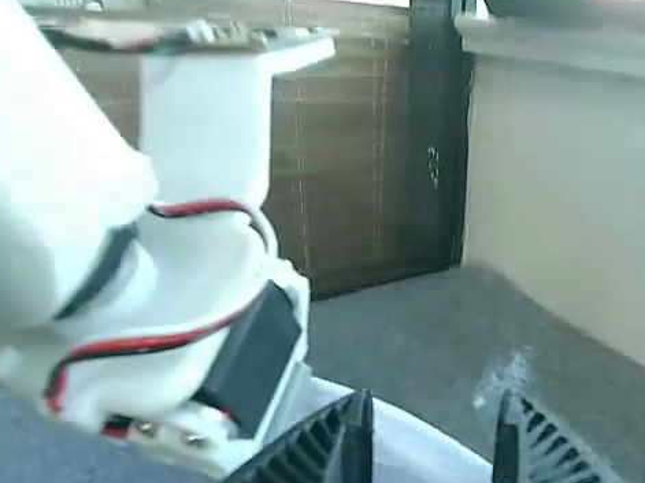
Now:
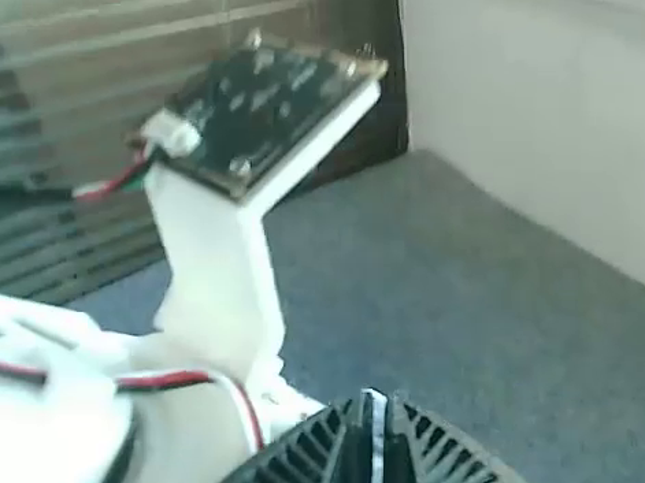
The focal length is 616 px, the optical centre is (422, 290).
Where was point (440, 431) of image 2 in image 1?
on the gripper
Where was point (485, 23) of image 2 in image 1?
[557, 127]
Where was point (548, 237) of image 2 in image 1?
[613, 355]
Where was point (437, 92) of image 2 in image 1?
[498, 200]
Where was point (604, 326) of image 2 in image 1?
out of view
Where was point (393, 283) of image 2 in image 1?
[433, 382]
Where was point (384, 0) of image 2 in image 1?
[453, 108]
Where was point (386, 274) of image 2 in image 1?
[426, 372]
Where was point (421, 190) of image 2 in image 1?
[471, 298]
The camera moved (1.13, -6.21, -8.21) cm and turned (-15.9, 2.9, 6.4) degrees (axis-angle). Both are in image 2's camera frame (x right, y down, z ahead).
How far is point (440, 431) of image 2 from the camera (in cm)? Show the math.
Same point in image 1: it moves with the camera, so can't triangulate
Depth ~ 11.4 cm
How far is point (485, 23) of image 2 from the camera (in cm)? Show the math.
Same point in image 1: (557, 127)
Lens distortion: small
Corrected for the turn = (557, 127) rotated by (15.9, -2.9, -6.4) degrees = (508, -88)
Disparity in y = -88 - 23 = -111 px
Pixels from centre = -88 - 290 = -378 px
Depth = (focal length * move down - pixels from centre * move ahead) / disparity = (616 * (-6.21) - (-378) * (-8.21)) / (-111) = (-3825.36 - 3103.38) / (-111) = -6928.74 / (-111) = 62.4 cm
